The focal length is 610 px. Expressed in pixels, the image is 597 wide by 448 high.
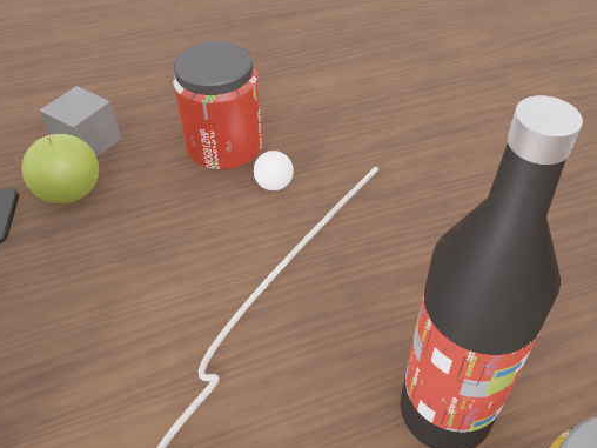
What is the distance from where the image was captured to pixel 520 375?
519 mm

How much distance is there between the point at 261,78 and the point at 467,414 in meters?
0.533

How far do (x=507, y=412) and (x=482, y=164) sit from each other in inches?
11.81

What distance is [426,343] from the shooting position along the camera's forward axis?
1.316ft

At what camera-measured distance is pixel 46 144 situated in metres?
0.626

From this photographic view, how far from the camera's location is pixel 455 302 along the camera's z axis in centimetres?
34.7

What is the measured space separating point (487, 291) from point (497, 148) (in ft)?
1.378

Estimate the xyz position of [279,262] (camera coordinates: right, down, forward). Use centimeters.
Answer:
(-1.9, 3.8, 60.5)

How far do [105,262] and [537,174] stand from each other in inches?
17.63

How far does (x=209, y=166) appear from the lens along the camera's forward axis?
68.7cm

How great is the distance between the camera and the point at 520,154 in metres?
0.283

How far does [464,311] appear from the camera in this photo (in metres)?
0.344

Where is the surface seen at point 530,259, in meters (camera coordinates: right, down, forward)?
(0.124, 0.019, 0.322)

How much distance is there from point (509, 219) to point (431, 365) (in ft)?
0.446

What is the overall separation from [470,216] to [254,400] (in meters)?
0.262

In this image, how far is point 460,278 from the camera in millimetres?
342

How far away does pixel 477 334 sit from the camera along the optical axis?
35.3cm

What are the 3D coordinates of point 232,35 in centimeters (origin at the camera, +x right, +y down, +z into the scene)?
(-9.6, -27.2, 88.4)
